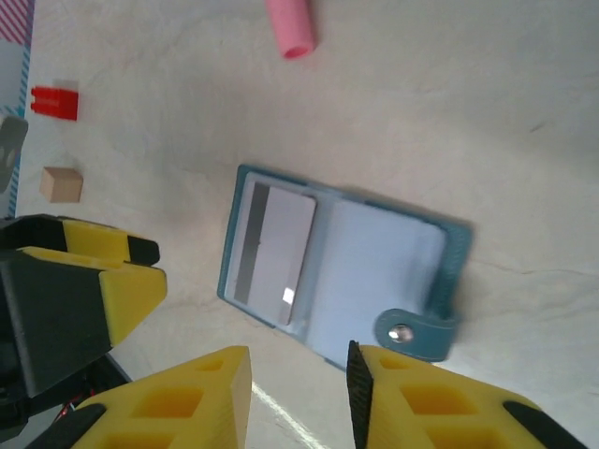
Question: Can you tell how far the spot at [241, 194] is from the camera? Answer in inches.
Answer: Along the camera's viewing axis, the spot at [241, 194] is 10.2 in out.

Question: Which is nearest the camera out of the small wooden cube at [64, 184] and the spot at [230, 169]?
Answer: The small wooden cube at [64, 184] and the spot at [230, 169] differ in depth, and the closer of them is the spot at [230, 169].

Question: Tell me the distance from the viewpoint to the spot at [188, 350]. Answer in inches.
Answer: Relative to the camera, the spot at [188, 350] sits at a depth of 12.5 in.

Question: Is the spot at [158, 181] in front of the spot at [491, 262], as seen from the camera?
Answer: No

